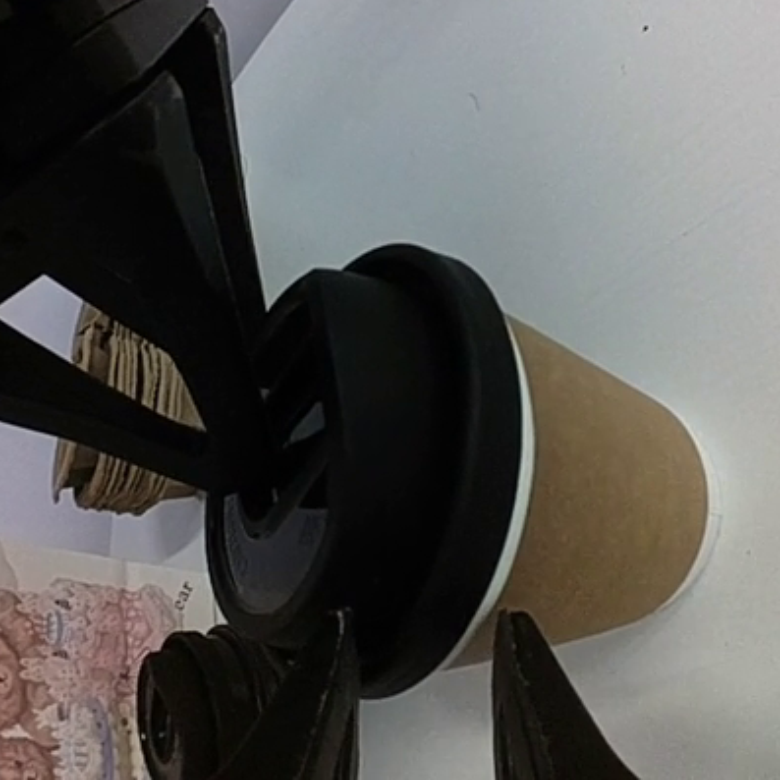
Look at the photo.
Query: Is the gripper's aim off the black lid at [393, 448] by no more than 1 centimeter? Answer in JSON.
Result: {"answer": false}
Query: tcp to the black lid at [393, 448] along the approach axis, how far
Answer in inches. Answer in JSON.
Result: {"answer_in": 0.5}
